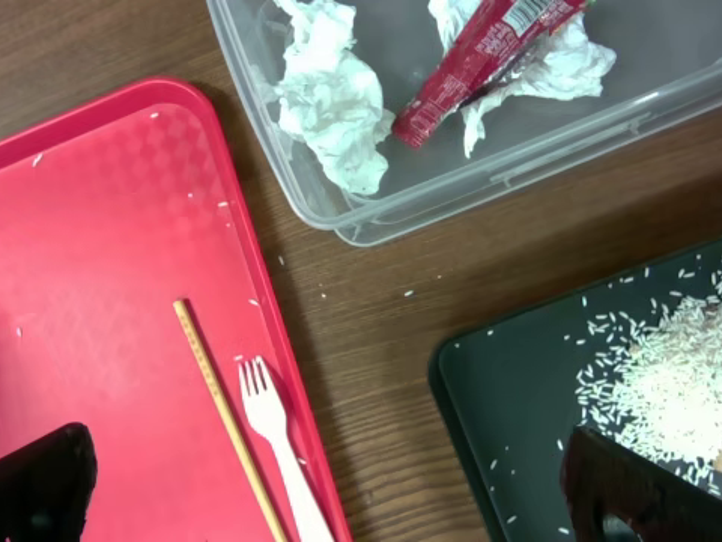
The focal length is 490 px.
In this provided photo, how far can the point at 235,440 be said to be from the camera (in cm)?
33.0

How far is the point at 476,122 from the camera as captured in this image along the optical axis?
30.8 centimetres

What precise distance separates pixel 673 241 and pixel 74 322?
1.358ft

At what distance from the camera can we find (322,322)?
33.4 cm

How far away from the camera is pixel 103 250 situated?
348 millimetres

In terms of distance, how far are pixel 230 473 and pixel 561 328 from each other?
242 millimetres

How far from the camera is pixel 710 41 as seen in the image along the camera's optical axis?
12.49 inches

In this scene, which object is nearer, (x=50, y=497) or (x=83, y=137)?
(x=50, y=497)

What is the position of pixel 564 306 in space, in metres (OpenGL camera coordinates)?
(0.129, -0.023, -0.320)

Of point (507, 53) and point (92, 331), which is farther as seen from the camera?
point (92, 331)

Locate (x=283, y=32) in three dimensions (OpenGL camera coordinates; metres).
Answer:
(-0.054, 0.165, -0.334)

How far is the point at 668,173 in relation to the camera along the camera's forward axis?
0.321 meters

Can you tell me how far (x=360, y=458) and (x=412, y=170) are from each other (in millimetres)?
196

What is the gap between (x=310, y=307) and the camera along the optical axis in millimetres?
335

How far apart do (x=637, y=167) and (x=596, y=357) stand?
124 mm

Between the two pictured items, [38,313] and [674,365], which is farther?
[38,313]

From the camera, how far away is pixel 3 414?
1.147 ft

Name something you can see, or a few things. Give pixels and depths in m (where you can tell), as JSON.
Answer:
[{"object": "clear tub", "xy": [694, 91]}, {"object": "red sachet", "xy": [491, 53], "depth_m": 0.297}, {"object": "black tray", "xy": [513, 407], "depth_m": 0.320}, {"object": "fork", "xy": [280, 453], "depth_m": 0.325}]
